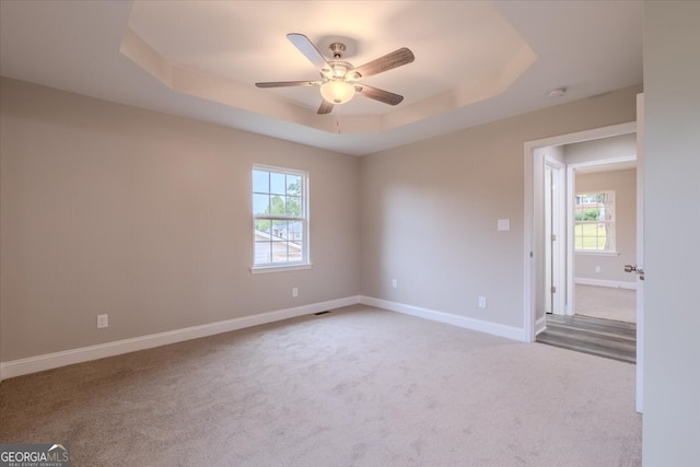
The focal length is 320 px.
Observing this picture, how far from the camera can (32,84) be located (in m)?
2.71

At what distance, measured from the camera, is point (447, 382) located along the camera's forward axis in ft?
8.34

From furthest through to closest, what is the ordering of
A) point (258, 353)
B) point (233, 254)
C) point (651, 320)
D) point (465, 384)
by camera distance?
1. point (233, 254)
2. point (258, 353)
3. point (465, 384)
4. point (651, 320)

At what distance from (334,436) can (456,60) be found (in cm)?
299

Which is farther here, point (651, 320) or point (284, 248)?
point (284, 248)

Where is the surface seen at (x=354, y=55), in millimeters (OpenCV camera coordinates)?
(41, -1479, 2678)

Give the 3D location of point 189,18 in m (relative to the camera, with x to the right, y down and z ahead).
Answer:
(-1.08, -1.46, 2.19)

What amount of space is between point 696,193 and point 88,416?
11.2ft

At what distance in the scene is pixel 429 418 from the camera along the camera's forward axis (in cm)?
205

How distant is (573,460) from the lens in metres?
1.67

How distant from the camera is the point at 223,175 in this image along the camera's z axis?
3.85 meters

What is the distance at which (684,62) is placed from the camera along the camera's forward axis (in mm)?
1283

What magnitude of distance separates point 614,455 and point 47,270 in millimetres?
4256

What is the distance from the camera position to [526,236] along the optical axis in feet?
11.4

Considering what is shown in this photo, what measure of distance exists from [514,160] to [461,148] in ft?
2.25

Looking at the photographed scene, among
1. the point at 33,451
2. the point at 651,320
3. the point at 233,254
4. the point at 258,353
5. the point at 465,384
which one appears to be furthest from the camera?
the point at 233,254

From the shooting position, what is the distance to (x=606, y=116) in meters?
3.00

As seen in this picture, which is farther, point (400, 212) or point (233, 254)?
point (400, 212)

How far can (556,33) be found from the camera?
210cm

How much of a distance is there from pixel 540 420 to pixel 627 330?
2.78m

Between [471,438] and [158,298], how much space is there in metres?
3.16

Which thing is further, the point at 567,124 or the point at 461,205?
the point at 461,205

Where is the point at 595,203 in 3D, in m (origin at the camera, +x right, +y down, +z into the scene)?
(5.58, -0.67, 7.33)
